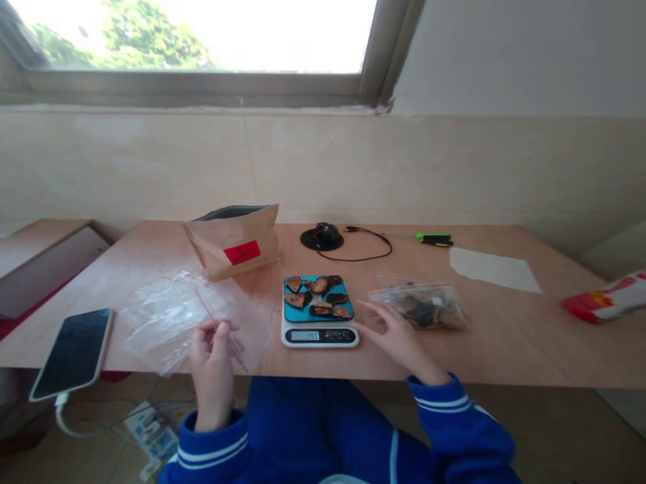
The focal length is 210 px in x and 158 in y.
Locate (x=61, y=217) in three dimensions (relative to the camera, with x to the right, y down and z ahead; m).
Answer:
(-0.817, -0.103, 0.564)

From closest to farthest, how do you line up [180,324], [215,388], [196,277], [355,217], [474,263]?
[215,388] < [180,324] < [196,277] < [474,263] < [355,217]

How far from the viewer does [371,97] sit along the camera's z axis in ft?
1.469

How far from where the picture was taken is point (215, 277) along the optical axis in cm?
44.0

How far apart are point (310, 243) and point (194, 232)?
0.326 meters

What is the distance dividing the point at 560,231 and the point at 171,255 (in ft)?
3.753

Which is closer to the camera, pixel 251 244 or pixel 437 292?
pixel 251 244

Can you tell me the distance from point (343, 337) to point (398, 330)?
0.104 meters

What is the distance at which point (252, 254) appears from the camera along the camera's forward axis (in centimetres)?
43.7

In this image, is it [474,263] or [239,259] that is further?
[474,263]

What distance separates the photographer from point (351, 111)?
0.463 meters

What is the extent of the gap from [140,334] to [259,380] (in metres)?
0.230

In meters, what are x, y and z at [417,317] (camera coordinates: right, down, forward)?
(0.164, 0.180, 0.407)

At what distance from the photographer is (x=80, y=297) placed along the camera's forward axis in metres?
0.385

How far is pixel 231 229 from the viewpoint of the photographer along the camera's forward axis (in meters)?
0.354

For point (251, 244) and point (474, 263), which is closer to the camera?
point (251, 244)

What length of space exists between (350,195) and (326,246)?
208 mm

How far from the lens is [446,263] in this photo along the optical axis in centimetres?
58.2

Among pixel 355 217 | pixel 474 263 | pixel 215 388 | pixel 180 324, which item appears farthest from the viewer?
pixel 355 217

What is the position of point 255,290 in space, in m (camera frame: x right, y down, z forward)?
(-0.153, 0.144, 0.463)

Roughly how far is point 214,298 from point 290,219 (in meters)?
0.395

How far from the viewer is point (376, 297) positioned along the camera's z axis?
0.452 m

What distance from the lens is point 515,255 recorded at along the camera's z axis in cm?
64.6
